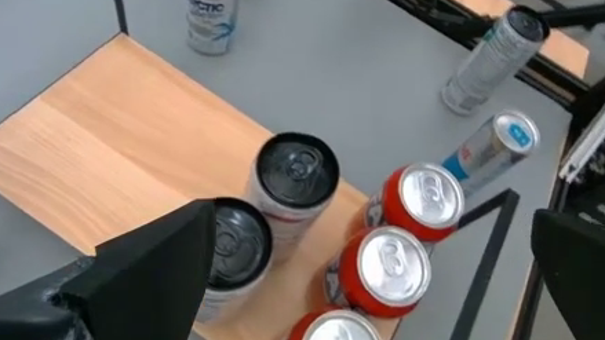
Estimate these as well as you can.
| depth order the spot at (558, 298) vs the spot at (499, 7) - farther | spot at (499, 7) |
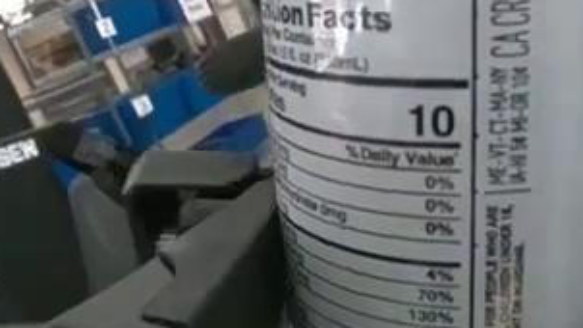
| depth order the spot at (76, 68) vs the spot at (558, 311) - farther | spot at (76, 68) |
